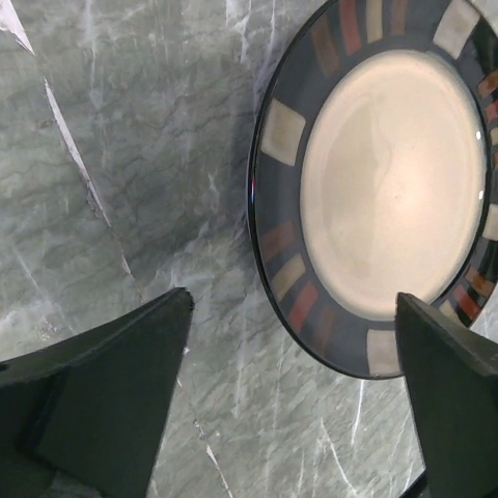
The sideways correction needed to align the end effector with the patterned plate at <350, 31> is 24mm right.
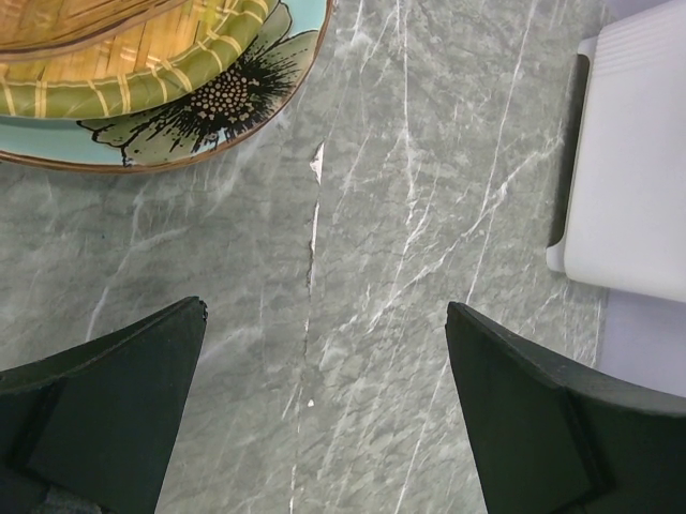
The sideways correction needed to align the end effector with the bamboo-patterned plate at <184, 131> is 53mm left.
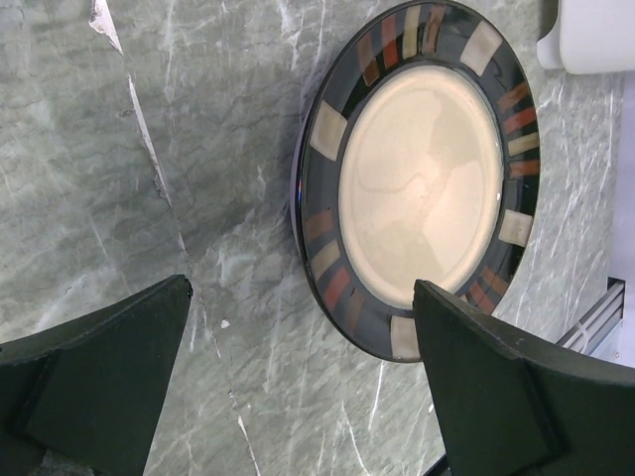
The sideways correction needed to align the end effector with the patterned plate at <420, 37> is 64mm right.
